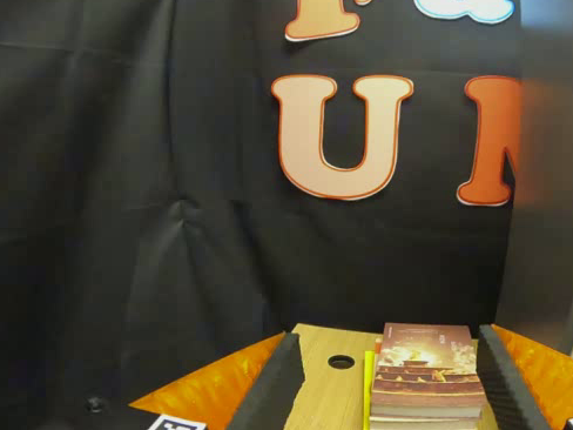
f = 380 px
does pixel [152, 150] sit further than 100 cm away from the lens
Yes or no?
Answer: No
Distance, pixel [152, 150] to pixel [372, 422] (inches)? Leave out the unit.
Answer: 30.0
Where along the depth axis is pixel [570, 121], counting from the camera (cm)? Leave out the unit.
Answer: 32.2
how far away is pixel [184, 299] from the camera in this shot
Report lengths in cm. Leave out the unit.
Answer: 90.5
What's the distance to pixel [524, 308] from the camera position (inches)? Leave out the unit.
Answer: 18.2
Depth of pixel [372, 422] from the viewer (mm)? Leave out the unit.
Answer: 482
